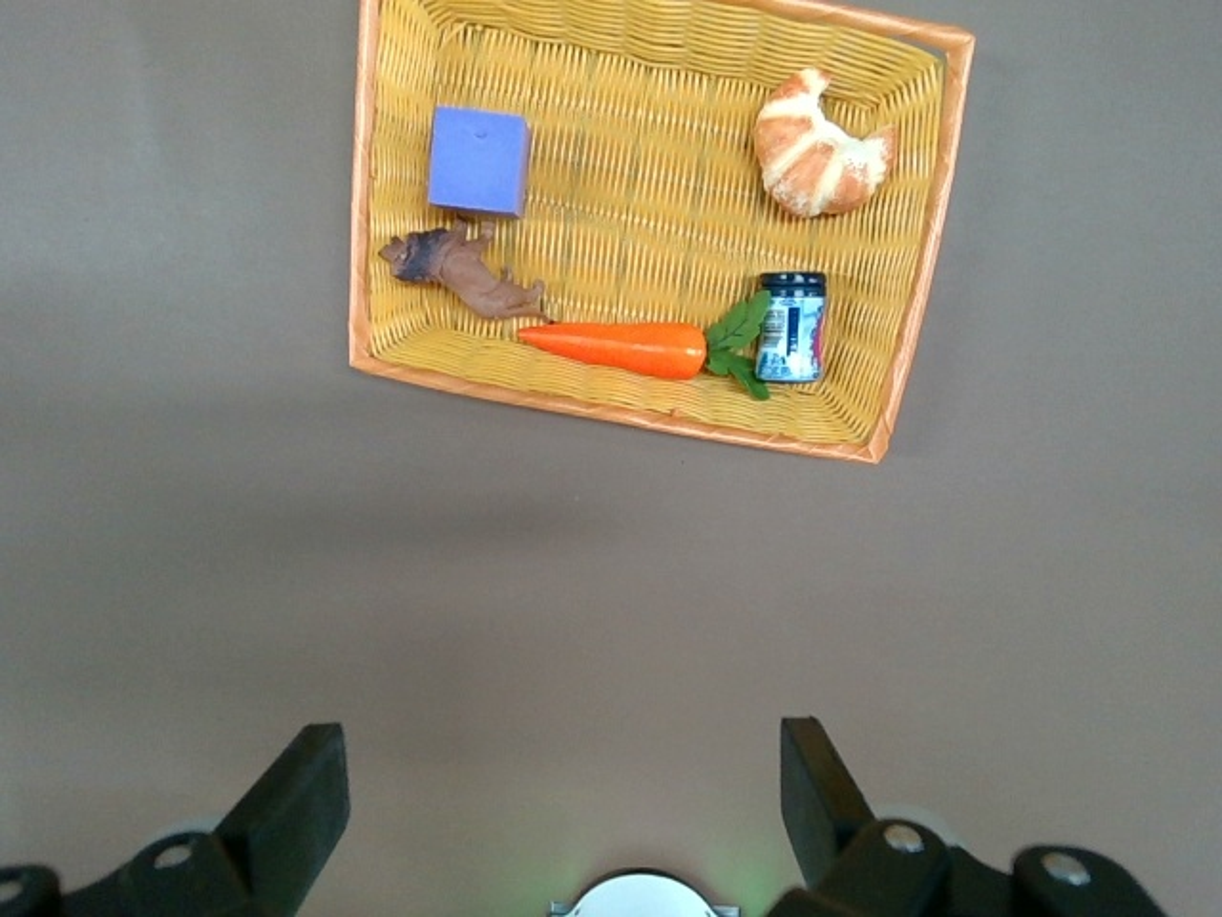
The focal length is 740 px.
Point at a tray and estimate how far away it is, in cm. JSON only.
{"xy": [919, 247], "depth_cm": 49.4}
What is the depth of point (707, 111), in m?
0.533
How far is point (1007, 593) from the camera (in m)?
0.612
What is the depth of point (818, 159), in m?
0.498
